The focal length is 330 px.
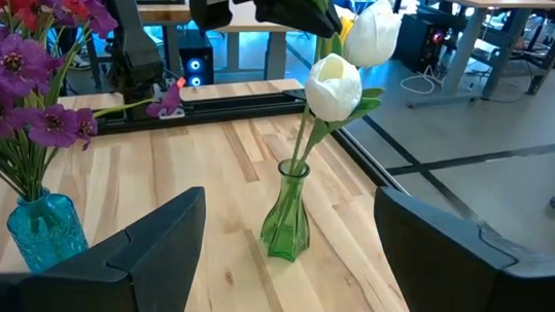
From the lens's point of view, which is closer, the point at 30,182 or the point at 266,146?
the point at 30,182

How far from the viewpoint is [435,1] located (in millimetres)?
3271

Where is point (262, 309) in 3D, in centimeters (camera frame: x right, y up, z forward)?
(-1.8, -17.1, 37.5)

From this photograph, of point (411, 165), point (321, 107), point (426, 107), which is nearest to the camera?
point (321, 107)

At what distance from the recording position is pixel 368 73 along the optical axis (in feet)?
10.881

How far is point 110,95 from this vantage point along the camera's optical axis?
29.30 inches

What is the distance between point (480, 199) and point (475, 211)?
135mm

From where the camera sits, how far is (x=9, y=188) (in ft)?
1.605

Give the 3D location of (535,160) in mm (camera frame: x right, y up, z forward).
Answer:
(1730, -27, 2265)

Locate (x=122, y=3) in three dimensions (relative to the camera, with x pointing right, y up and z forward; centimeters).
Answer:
(-25.7, 25.1, 53.1)

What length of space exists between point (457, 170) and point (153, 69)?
2.041 m

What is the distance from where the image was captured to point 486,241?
0.071 meters

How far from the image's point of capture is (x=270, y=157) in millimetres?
608

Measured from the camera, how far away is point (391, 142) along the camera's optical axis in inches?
91.38

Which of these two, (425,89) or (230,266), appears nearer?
(230,266)

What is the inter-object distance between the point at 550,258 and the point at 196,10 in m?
0.291

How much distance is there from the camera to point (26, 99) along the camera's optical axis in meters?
0.221

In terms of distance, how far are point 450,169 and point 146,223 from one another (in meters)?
2.317

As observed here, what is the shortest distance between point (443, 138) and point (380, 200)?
101.25 inches

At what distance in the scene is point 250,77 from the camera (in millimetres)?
2784

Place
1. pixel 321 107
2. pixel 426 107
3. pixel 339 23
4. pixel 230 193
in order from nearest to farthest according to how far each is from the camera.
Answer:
pixel 321 107 → pixel 339 23 → pixel 230 193 → pixel 426 107

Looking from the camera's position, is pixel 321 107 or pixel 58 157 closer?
pixel 321 107

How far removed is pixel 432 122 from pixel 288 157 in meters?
2.317
